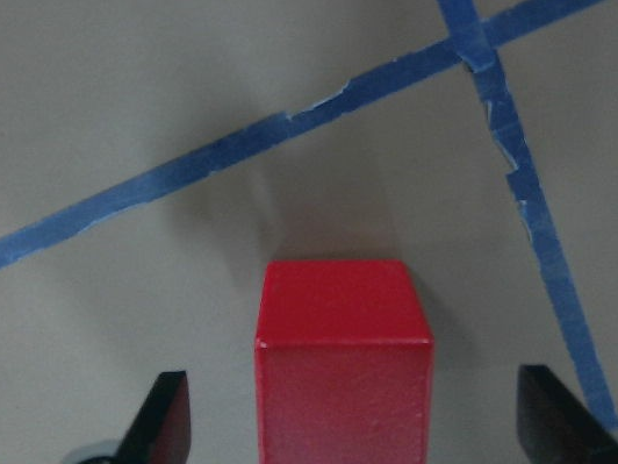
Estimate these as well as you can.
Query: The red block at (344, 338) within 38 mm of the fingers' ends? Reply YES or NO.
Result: YES
